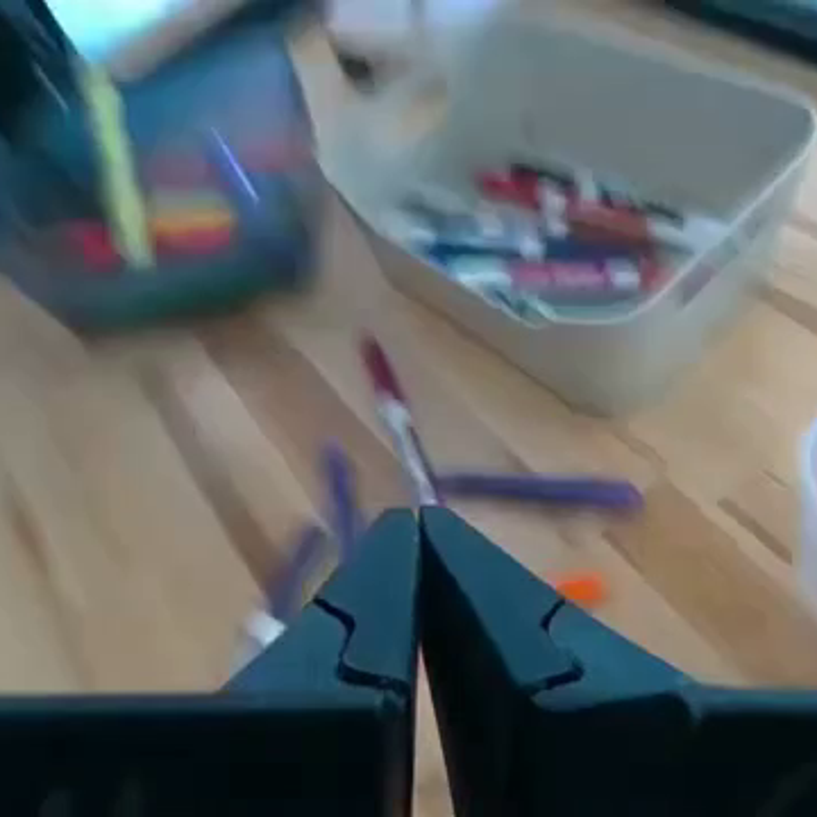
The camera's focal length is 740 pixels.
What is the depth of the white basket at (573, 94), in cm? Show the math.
Real span: about 20.6 cm
Edge pixels: (416, 69), (749, 294)
Apparent span = sqrt((749 - 416)^2 + (294 - 69)^2) = 402 px
Distance = focal length * real span / apparent span = 740 * 20.6 / 402 = 37.9 cm
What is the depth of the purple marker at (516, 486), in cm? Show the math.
Real span: about 8.8 cm
Edge pixels: (436, 479), (642, 497)
Apparent span = sqrt((642 - 436)^2 + (497 - 479)^2) = 207 px
Distance = focal length * real span / apparent span = 740 * 8.8 / 207 = 31.5 cm
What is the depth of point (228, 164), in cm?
45.5
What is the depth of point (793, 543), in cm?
28.2
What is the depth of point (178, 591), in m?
0.358
